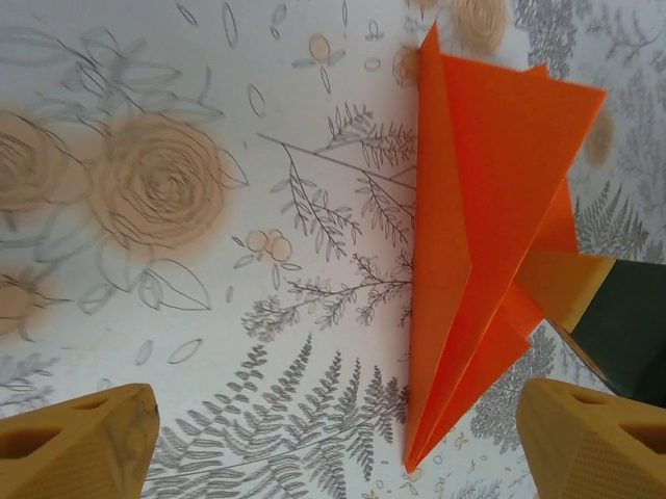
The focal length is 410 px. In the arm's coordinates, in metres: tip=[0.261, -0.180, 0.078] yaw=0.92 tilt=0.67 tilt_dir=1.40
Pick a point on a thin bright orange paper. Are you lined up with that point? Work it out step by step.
Thin bright orange paper: at (503, 132)
Where the gripper would land, going straight down: (227, 322)
Gap right in the image ≈ 0.090 m
Gap up in the image ≈ 0.067 m
Image right, in the arm's axes = (cos(yaw), sin(yaw)) = (cos(0.92), sin(0.92)) = (0.606, 0.796)
Image up, in the arm's axes = (-sin(yaw), cos(yaw)) = (-0.796, 0.606)
Move = gap right × image right + gap up × image up = 0.090 × (0.606, 0.796) + 0.067 × (-0.796, 0.606) = (0.001, 0.112) m
Goal = tip + move = (0.261, -0.180) + (0.001, 0.112) = (0.262, -0.068) m
Distance to move = √(0.001² + 0.112²) = 0.112 m
Lined up (within 0.02 m)? 0.112 ≥ 0.02, so no
